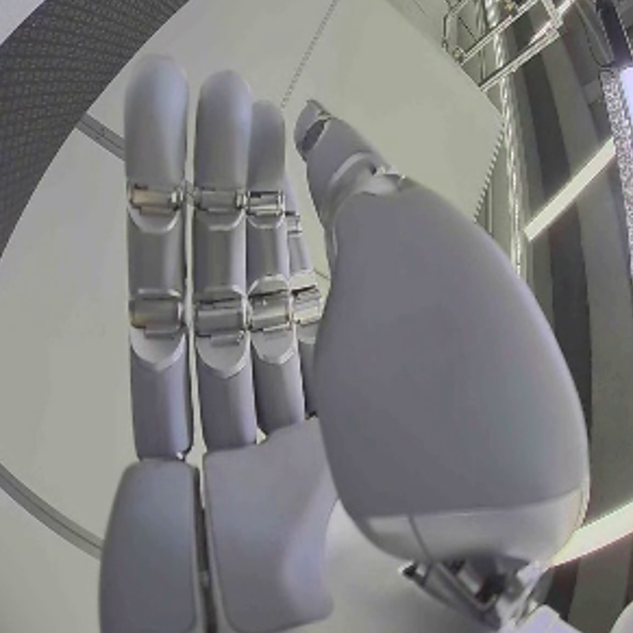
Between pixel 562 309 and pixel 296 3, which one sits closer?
pixel 296 3

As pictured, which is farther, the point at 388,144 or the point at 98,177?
the point at 388,144

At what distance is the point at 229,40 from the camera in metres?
0.883

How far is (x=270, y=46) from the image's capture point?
0.926 m

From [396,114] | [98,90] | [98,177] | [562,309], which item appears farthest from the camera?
[562,309]

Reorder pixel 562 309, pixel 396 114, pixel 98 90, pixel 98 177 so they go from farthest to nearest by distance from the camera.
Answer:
pixel 562 309 > pixel 396 114 > pixel 98 177 > pixel 98 90

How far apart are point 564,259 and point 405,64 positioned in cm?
188.8

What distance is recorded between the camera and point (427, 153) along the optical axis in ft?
3.689

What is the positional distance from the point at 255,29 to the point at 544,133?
2.636m

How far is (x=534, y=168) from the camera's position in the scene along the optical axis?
2.005 m

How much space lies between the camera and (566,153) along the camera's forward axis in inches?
70.15

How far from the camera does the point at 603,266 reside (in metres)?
1.464

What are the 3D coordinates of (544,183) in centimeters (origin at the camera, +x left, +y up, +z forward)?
(-197.4, 84.2, 192.3)

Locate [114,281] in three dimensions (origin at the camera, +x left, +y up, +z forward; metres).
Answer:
(0.677, 0.062, 0.865)

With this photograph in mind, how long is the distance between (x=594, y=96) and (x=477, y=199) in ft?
6.992

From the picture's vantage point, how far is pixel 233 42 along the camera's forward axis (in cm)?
88.9

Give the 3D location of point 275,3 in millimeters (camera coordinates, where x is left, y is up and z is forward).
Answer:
(198, 968, 874)

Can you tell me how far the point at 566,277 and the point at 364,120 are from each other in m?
1.962

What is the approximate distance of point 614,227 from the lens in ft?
4.579

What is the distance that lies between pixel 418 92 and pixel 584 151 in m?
1.975

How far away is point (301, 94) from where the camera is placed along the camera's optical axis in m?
0.994

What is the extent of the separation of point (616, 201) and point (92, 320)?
312.1 cm
